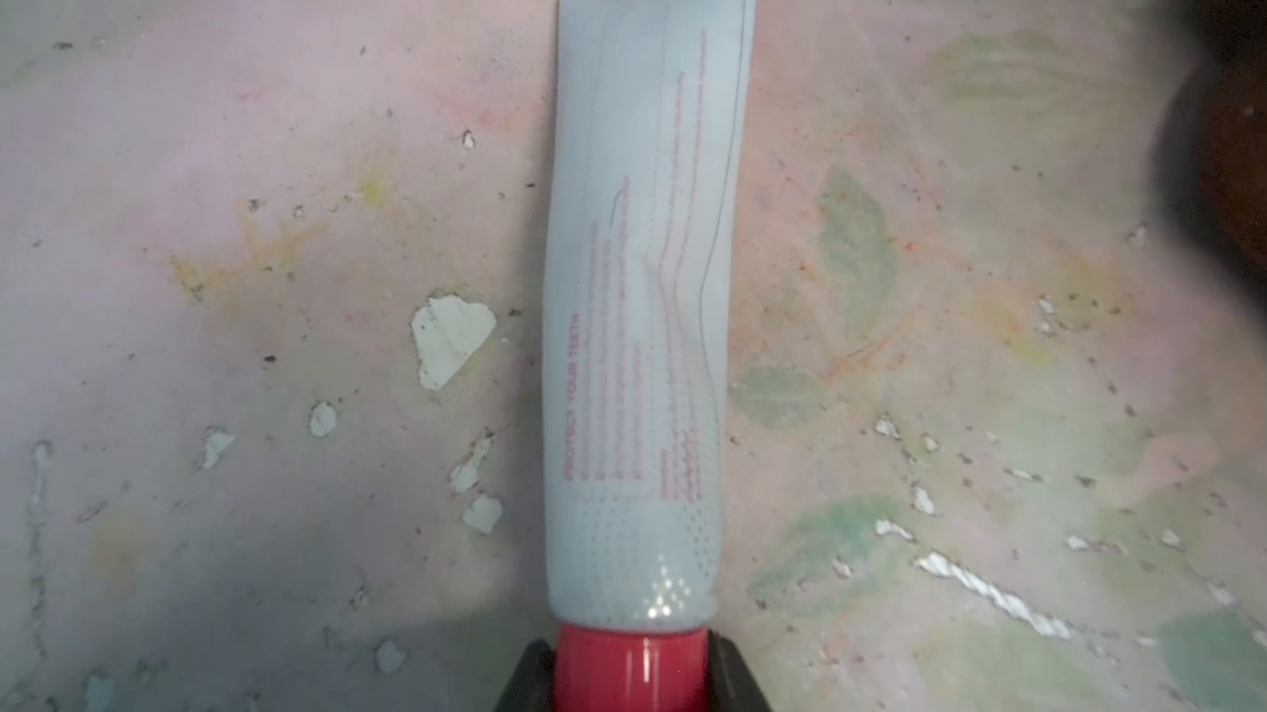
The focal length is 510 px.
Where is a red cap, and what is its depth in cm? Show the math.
Location: (631, 682)
Endpoints: (553, 701), (708, 701)
Apparent span = 708 - 553 = 155 px
Actual span: about 2.3 cm
Depth = focal length * actual span / apparent span = 510 * 2.3 / 155 = 7.6 cm
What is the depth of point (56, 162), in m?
0.118
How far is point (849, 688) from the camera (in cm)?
9.7
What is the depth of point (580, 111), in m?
0.112
